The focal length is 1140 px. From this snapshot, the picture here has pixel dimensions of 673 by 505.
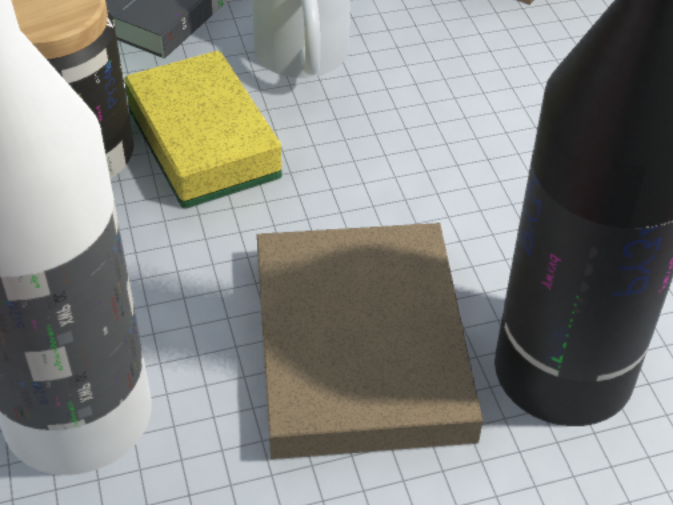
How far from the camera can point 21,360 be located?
0.498 m

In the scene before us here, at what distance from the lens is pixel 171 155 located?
26.77 inches

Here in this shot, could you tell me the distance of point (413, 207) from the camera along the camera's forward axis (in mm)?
695

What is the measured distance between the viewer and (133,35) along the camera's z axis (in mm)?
792

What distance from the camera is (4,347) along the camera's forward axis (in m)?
0.493

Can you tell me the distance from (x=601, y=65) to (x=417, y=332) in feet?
0.670

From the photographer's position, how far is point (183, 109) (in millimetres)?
708

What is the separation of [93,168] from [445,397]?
222mm

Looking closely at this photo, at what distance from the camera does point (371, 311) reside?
24.09 inches

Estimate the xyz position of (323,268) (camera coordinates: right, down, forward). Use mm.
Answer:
(-7, 9, 632)

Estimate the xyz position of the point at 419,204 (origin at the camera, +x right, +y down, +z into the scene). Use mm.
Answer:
(51, -29, 696)

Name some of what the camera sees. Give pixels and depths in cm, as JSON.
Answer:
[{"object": "bottle", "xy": [19, 208], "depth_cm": 43.1}]

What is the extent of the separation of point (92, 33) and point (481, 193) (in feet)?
0.823

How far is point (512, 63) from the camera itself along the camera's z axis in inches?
31.10
